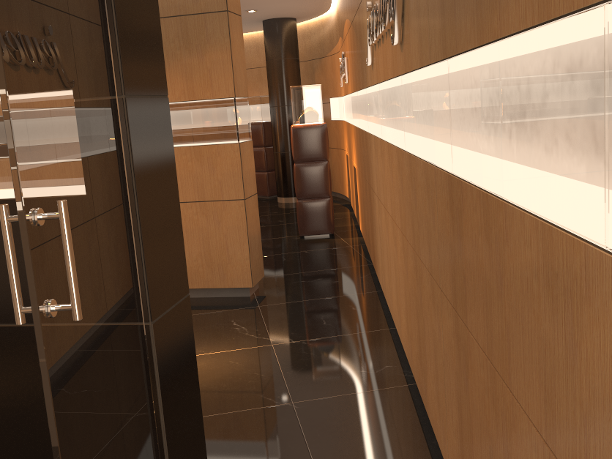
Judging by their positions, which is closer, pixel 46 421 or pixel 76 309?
pixel 76 309

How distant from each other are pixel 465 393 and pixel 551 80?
1.39m

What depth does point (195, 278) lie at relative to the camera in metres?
6.17

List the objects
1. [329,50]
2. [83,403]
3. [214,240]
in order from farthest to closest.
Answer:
1. [329,50]
2. [214,240]
3. [83,403]

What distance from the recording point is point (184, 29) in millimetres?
5715

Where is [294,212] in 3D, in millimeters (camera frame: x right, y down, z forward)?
(-188, -282, 10839)

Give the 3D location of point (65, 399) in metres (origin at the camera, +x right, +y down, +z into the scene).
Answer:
(-0.65, 0.46, 1.78)

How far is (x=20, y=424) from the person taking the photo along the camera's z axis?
9.11 ft

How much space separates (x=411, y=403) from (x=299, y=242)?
4.78 m

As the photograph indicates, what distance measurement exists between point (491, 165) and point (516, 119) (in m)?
0.27

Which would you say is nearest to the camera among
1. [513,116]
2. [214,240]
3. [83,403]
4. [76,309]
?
[513,116]

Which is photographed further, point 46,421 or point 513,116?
point 46,421

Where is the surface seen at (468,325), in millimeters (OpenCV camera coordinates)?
(552, 326, 2212)

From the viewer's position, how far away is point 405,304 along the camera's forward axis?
4025 millimetres

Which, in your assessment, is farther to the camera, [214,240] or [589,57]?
[214,240]

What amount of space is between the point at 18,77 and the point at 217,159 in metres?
4.29

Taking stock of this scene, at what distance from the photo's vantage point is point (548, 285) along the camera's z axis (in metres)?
1.37

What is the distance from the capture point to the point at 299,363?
4469 millimetres

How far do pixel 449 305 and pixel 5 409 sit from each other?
6.21ft

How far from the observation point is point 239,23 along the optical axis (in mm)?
5904

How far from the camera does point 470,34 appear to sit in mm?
1863

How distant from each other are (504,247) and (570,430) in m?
0.52

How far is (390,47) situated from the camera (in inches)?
149
